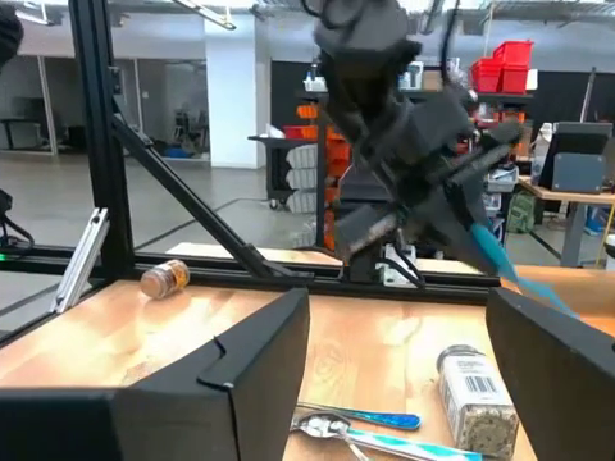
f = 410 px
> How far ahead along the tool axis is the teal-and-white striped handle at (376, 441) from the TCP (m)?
0.139 meters
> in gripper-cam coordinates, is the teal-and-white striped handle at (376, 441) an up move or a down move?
Down
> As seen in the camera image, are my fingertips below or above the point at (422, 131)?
Below
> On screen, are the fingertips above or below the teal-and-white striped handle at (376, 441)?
Above
